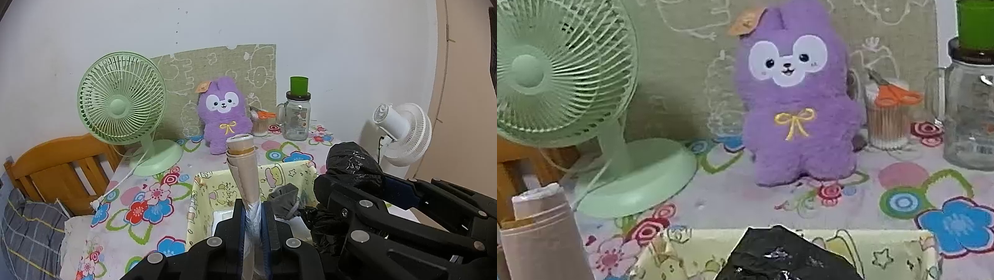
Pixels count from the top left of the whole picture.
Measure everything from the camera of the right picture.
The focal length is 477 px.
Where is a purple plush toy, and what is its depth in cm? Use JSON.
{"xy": [796, 93], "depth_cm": 51.9}
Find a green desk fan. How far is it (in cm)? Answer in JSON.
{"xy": [546, 70], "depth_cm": 41.2}
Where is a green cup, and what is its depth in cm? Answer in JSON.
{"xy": [981, 18], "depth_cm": 43.0}
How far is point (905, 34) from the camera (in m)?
0.58
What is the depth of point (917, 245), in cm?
29.8
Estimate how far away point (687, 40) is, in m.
0.62
